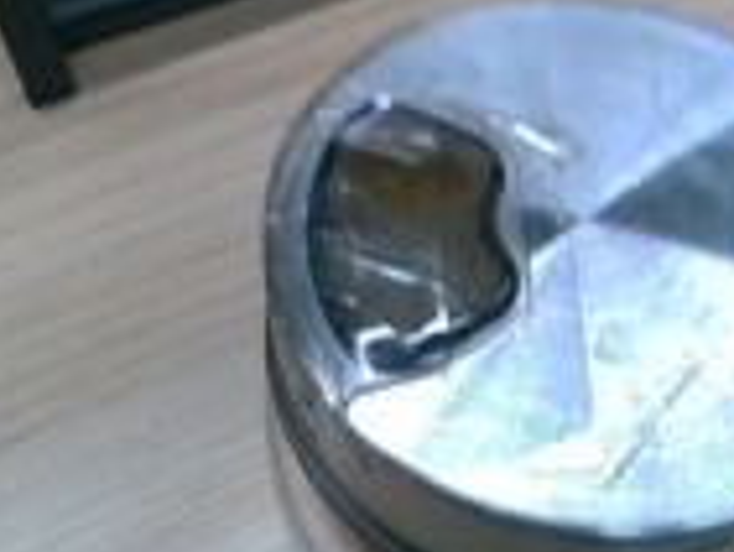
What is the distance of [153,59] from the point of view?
198mm

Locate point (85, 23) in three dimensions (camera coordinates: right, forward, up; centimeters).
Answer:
(-5.0, 19.8, 4.5)

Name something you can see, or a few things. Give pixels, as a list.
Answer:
- steel-lidded glass shaker jar (580,372)

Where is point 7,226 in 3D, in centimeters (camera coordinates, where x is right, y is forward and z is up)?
(-5.8, 18.0, 0.8)

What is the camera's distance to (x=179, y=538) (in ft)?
0.506

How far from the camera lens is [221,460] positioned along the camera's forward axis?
160 mm

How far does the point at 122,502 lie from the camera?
15.7 cm

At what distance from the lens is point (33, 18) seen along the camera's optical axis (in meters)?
0.176

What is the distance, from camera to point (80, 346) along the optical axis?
0.554ft

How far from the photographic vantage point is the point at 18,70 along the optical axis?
0.603 ft

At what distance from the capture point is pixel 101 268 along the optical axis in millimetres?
176

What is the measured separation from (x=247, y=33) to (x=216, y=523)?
90mm
